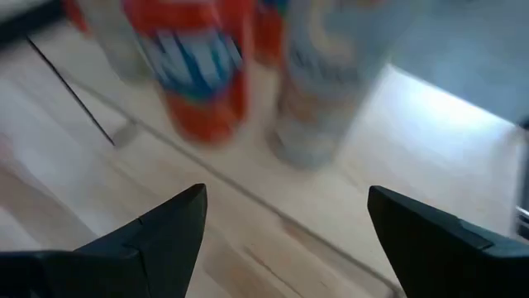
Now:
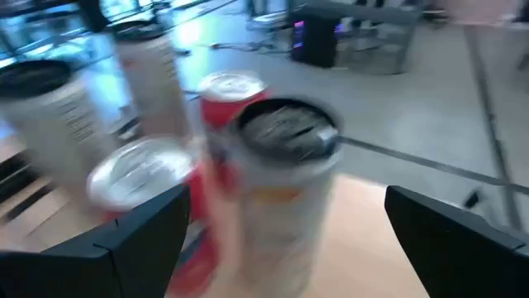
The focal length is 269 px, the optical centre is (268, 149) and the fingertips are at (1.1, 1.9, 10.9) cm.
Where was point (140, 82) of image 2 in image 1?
out of view
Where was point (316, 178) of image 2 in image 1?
out of view
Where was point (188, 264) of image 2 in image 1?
[209, 105]
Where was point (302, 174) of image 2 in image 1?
out of view
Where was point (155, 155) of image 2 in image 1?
out of view
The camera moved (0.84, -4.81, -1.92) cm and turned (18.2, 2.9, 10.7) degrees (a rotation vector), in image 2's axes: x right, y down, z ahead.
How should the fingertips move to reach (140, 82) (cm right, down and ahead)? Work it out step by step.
In image 1: out of view, so can't triangulate
Depth ≈ 23.6 cm
Right of the camera = (x - centre x) × depth / focal length = (140 - 268) × 23.6 / 269 = -11.2 cm
Down from the camera = (y - centre y) × depth / focal length = (82 - 149) × 23.6 / 269 = -5.9 cm
Offset = (right, down, depth) - fingertips = (-11.2, -5.9, 23.6) - (1.1, 1.9, 10.9) = (-12.3, -7.8, 12.7) cm
Between the fingers? no
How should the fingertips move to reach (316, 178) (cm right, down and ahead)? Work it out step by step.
In image 1: out of view, so can't triangulate
Depth ≈ 11.4 cm
Right of the camera = (x - centre x) × depth / focal length = (316 - 268) × 11.4 / 269 = 2.0 cm
Down from the camera = (y - centre y) × depth / focal length = (178 - 149) × 11.4 / 269 = 1.2 cm
Offset = (right, down, depth) - fingertips = (2.0, 1.2, 11.4) - (1.1, 1.9, 10.9) = (0.9, -0.7, 0.5) cm
Between the fingers? maybe
